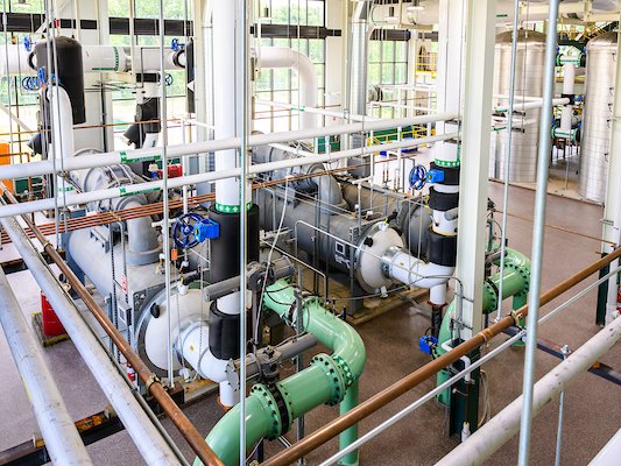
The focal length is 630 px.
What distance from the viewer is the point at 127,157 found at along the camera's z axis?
3.16 m

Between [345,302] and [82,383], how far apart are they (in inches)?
113

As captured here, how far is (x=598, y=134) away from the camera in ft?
33.2

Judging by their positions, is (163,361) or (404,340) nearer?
(163,361)

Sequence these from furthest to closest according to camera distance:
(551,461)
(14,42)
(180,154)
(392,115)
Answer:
(392,115) → (14,42) → (551,461) → (180,154)

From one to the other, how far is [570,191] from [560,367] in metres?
10.7

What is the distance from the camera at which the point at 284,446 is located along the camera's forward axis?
4.64 metres

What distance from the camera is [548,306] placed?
6.99 meters

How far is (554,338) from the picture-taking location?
6.17m

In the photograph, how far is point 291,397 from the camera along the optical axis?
3.68m

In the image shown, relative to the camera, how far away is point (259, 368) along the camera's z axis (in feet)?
11.7

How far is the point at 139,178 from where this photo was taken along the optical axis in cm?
694

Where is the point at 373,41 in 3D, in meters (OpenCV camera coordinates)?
(1.56, -4.75, 15.57)

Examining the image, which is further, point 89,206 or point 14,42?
point 14,42

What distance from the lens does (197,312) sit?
185 inches

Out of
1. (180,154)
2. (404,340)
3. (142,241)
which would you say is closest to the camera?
(180,154)

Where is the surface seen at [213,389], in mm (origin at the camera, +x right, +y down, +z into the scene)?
(-829, 1343, 5369)

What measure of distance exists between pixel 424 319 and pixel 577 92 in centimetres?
943

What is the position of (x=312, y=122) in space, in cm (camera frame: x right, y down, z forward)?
(3, -162, 923)

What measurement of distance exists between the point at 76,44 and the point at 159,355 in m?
2.41

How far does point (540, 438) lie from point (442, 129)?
8.27 ft

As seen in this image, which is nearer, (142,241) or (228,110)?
(228,110)

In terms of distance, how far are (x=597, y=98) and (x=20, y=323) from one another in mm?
10144
